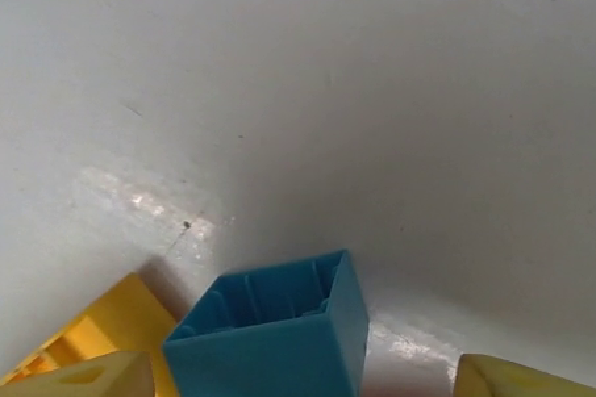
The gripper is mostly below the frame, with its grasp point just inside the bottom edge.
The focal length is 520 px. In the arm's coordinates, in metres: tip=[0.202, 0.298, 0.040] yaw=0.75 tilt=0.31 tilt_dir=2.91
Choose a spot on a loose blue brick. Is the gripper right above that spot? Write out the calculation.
Loose blue brick: at (269, 356)
Where the gripper would land: (304, 377)
Error right in the picture ≈ -0.004 m
Error up in the picture ≈ 0.007 m
Picture right, in the arm's axes = (cos(yaw), sin(yaw)) = (cos(0.75), sin(0.75)) = (0.732, 0.682)
Picture up, in the arm's axes = (-sin(yaw), cos(yaw)) = (-0.682, 0.732)
Move = error right · picture right + error up · picture up = -0.004 · (0.732, 0.682) + 0.007 · (-0.682, 0.732) = (-0.008, 0.002) m
New position = tip + move = (0.202, 0.298) + (-0.008, 0.002) = (0.194, 0.300) m
Length of the move = √((-0.008)² + 0.002²) = 0.008 m
Lined up (within 0.02 m)? 0.008 < 0.02, so yes
